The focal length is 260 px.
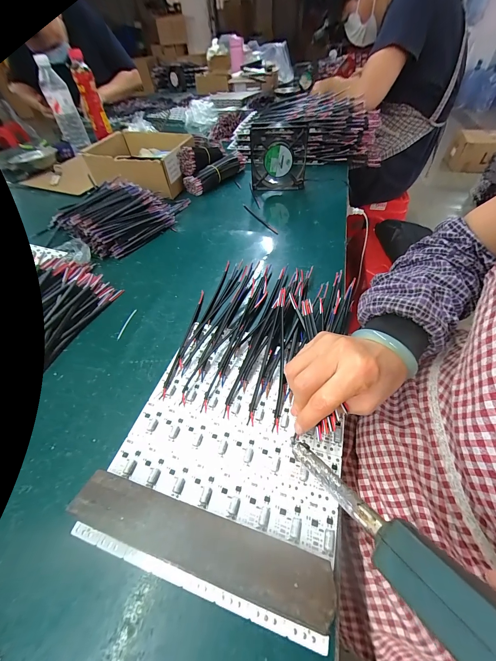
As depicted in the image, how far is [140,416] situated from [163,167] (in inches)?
21.48

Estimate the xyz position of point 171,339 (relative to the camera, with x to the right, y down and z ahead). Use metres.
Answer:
(-0.101, 0.012, 0.339)

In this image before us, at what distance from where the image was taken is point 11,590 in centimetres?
19.0

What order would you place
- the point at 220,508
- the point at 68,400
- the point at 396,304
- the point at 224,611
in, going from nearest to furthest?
1. the point at 224,611
2. the point at 220,508
3. the point at 396,304
4. the point at 68,400

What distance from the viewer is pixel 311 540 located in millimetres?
196

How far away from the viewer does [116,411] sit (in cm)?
27.8

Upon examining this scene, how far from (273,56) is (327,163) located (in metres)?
1.505

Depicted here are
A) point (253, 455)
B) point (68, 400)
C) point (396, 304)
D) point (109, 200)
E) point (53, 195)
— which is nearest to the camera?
point (253, 455)

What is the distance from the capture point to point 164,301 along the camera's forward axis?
1.270 ft

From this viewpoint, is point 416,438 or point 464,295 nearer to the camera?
point 416,438

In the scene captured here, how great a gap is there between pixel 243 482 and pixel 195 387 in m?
0.109

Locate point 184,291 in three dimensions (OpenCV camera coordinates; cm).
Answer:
(-9.8, -6.0, 39.8)

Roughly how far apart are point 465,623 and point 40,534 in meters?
0.283

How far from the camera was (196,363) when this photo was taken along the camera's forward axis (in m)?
0.309

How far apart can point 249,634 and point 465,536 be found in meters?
0.187

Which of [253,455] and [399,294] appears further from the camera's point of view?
[399,294]

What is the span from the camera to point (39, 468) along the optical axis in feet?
0.802

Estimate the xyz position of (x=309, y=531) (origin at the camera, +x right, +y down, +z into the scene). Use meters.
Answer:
(0.048, 0.157, 0.200)

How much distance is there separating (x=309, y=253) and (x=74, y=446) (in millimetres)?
420

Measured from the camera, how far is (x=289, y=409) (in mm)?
263

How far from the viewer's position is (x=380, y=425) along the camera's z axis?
272 mm

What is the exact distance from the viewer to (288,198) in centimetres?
60.5

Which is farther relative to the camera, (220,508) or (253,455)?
(253,455)
